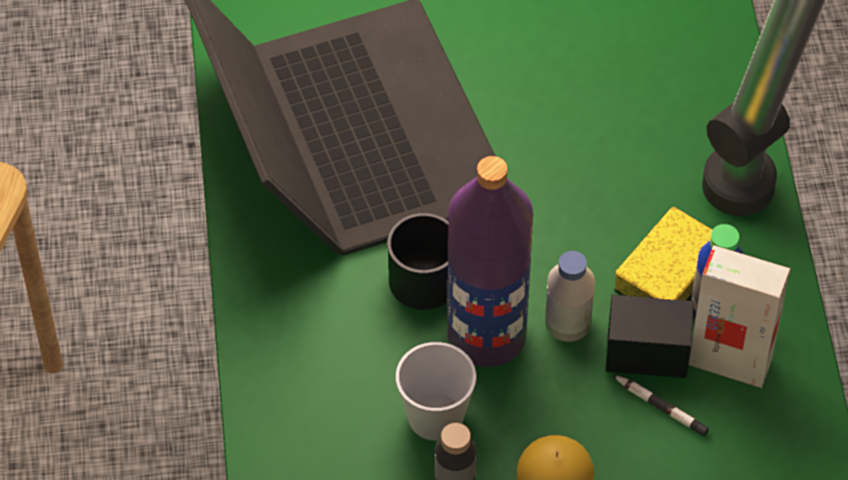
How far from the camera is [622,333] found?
283.6 centimetres

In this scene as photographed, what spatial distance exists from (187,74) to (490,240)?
5.119 feet

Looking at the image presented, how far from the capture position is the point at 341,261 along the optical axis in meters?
2.970

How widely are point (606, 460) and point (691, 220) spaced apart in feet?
1.009

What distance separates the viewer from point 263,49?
3127 millimetres

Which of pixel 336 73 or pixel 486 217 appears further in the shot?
pixel 336 73

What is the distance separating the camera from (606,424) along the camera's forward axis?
2849 mm

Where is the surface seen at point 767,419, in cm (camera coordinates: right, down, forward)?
(37.2, 19.5, 285.2)

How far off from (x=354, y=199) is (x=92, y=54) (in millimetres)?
1295

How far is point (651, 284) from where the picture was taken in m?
2.905

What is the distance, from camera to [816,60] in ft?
13.717

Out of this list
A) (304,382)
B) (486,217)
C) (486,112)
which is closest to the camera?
(486,217)

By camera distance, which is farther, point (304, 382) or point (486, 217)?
point (304, 382)

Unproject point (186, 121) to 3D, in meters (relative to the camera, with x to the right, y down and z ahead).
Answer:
(-0.371, -0.185, 4.115)

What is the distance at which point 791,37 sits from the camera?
8.929ft

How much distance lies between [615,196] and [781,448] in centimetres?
37.1

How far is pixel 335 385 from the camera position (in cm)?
287.8
